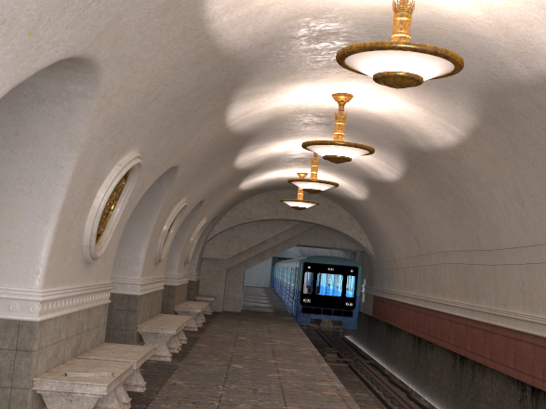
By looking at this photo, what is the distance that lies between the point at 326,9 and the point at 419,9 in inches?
33.2

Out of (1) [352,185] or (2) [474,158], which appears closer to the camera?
(2) [474,158]

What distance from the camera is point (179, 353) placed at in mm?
14067

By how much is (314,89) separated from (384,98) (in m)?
0.98

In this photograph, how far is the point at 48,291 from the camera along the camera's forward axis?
7.09m

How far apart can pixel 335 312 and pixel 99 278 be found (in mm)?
19439

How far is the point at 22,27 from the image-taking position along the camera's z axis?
4283 millimetres

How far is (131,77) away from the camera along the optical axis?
21.6 feet

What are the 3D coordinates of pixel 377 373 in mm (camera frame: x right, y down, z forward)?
(2581, 4168, 20484)

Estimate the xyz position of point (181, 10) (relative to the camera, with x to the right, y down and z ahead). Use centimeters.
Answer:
(-67, -142, 603)

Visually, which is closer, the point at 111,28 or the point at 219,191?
the point at 111,28

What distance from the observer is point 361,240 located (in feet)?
83.9

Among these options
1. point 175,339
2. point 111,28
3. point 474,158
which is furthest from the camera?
point 175,339

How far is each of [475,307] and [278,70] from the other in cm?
663

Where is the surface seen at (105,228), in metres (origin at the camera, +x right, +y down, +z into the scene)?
(-1.80, 0.25, 8.97)

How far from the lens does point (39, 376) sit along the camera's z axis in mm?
7015

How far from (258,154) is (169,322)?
3912 mm

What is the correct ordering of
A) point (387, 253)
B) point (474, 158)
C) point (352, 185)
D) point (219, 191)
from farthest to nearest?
1. point (387, 253)
2. point (352, 185)
3. point (219, 191)
4. point (474, 158)

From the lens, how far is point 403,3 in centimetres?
644

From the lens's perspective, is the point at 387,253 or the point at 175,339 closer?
the point at 175,339

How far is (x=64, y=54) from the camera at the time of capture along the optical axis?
16.5 feet

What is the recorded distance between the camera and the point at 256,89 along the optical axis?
33.2 ft

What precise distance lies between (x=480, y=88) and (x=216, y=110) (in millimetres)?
3204
